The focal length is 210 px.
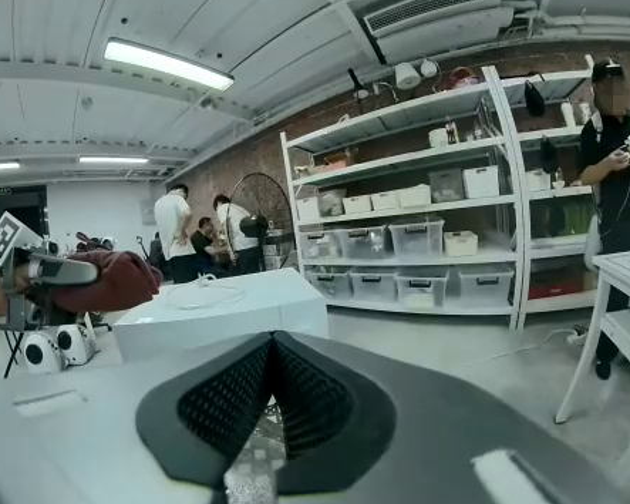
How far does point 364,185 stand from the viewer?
2375mm

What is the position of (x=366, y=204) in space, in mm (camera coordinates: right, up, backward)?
(452, 406, -1841)

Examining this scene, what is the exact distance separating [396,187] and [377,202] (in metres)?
0.615

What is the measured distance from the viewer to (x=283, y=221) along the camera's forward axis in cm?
301.5

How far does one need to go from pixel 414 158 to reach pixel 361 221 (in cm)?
87.9

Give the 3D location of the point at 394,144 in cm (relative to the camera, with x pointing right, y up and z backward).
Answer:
(89.0, 112.4, -211.6)

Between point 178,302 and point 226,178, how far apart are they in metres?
3.588

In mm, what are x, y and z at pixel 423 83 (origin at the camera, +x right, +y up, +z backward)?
(1226, 1719, -1801)

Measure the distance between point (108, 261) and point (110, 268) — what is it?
0.012 m

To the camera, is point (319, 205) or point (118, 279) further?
point (319, 205)

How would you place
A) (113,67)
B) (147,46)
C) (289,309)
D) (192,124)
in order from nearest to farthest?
(289,309), (147,46), (113,67), (192,124)

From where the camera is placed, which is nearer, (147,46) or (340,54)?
(147,46)

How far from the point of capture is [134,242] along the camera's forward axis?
150.84 inches

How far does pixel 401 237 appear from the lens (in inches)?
66.97

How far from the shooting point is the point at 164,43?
1060 mm

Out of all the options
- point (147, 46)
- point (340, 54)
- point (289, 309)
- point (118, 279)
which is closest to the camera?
point (118, 279)

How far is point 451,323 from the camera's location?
1.746 metres

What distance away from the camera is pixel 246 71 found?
1.892 metres

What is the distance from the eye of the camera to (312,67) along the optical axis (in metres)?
2.048

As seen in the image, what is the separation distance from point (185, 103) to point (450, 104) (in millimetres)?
2817

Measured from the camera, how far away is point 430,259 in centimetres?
166.1

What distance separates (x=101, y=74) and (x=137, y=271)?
254.4 centimetres

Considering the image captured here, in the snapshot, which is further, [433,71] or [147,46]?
[433,71]
